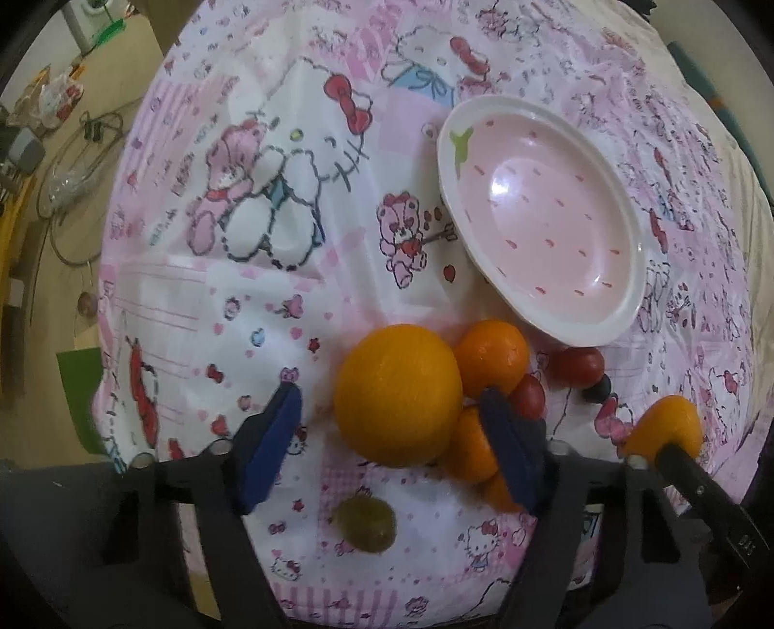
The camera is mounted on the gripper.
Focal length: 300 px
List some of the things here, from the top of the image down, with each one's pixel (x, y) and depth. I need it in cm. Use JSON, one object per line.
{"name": "pink oval plate", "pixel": [538, 209], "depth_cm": 19.5}
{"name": "dark blueberry", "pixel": [598, 393], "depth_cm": 16.8}
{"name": "green round fruit", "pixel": [368, 523], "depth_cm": 11.1}

